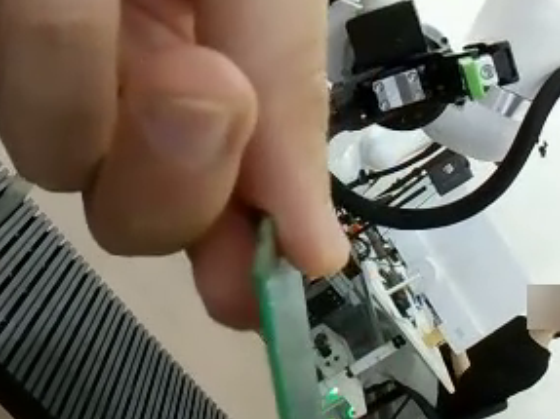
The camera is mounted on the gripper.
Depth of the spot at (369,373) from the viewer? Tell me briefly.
The camera depth at the spot at (369,373) is 2.81 meters.
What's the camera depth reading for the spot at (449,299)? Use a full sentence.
The range from the camera to the spot at (449,299) is 2.56 meters.
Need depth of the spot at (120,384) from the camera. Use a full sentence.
Relative to the camera, the spot at (120,384) sits at a depth of 0.51 meters.
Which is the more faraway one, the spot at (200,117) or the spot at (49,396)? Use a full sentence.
In this photo, of the spot at (200,117) and the spot at (49,396), the more distant one is the spot at (49,396).
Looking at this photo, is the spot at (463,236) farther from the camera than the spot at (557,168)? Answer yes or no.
no
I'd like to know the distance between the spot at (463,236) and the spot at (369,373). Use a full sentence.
The spot at (369,373) lies at a distance from the spot at (463,236) of about 0.71 meters.
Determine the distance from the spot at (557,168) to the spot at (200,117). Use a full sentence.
Measured in 3D, the distance from the spot at (557,168) to the spot at (200,117) is 4.53 meters.
